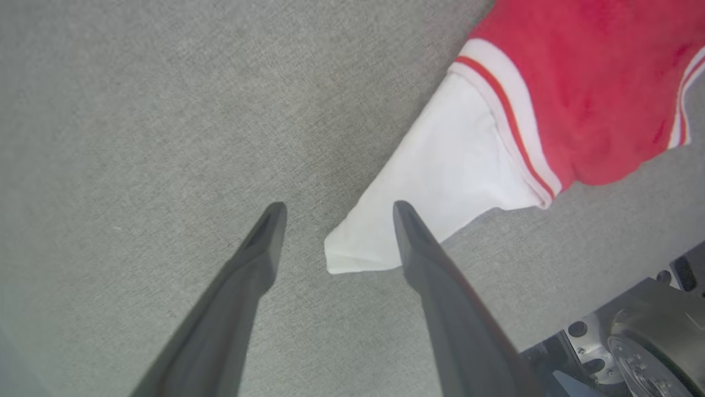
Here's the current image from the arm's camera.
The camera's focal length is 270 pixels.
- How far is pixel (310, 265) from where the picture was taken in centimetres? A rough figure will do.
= 17
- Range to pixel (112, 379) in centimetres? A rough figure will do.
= 20
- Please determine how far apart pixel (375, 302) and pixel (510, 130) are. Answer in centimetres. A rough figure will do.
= 13
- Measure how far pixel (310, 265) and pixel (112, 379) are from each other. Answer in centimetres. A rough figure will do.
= 19
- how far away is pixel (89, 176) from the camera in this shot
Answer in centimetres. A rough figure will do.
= 18
